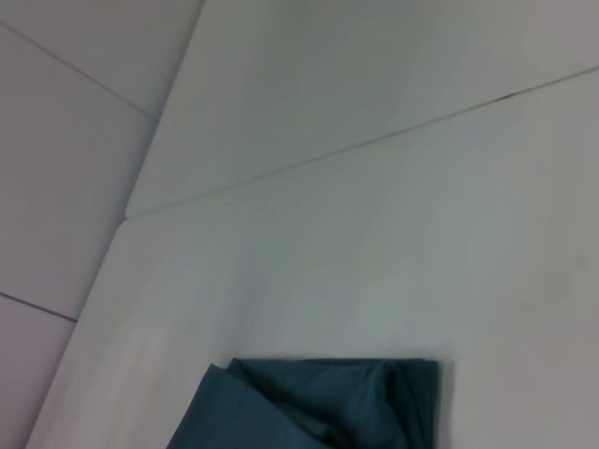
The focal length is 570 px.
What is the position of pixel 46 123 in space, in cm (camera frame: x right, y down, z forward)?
(-41.1, -16.5, 94.6)

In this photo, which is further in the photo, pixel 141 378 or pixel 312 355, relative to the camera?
pixel 141 378

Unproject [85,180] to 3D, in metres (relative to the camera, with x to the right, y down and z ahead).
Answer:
(-0.360, -0.075, 0.975)

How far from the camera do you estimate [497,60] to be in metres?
0.472

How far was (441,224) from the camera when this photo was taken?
435 mm

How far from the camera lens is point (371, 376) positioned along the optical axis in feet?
1.341

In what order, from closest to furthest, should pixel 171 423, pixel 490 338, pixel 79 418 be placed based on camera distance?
pixel 490 338 < pixel 171 423 < pixel 79 418

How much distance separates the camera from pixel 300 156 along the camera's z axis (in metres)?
0.634

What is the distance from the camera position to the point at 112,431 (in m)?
0.681

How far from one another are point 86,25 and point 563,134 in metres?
0.870

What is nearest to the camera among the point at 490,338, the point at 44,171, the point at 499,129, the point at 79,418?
the point at 490,338

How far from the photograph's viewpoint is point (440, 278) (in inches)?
16.19

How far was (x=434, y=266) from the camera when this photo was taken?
16.56 inches

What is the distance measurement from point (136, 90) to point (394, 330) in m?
0.799

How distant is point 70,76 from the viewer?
38.52 inches

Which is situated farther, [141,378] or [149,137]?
[149,137]

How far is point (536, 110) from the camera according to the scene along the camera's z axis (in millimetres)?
418

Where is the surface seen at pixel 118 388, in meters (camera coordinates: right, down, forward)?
(-0.224, 0.204, 0.716)

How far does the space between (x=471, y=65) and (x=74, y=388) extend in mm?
680

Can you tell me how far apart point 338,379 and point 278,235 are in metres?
0.195

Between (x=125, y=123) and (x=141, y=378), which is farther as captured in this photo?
(x=125, y=123)

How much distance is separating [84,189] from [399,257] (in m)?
0.688
